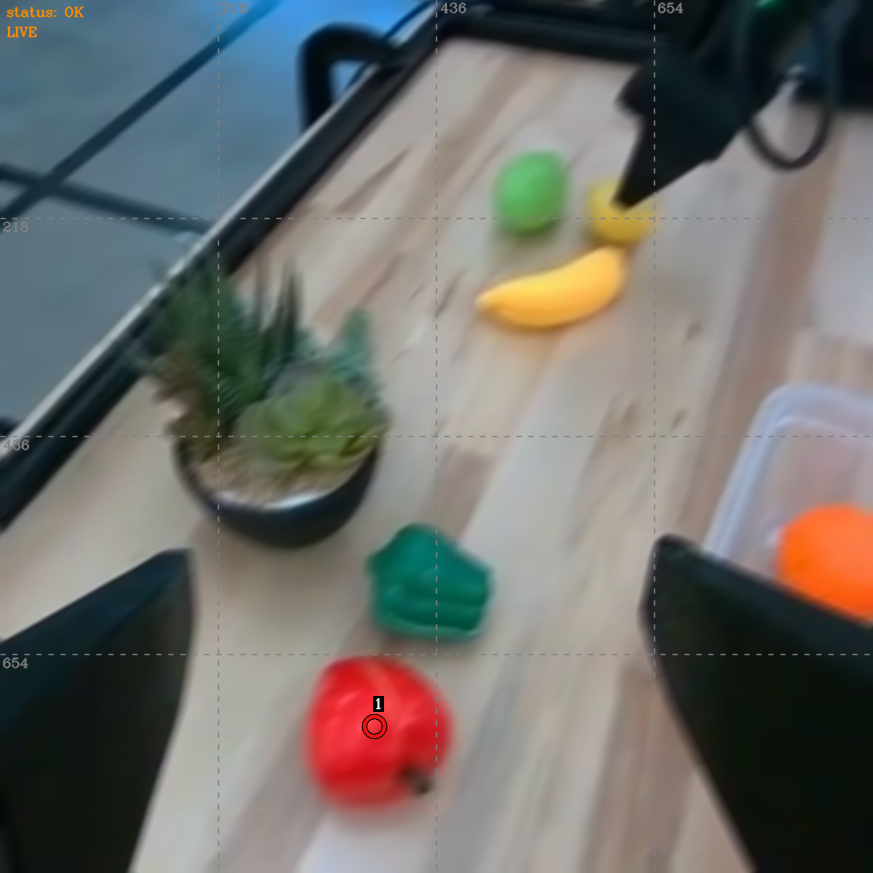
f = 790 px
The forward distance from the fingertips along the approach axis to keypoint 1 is 0.149 metres.
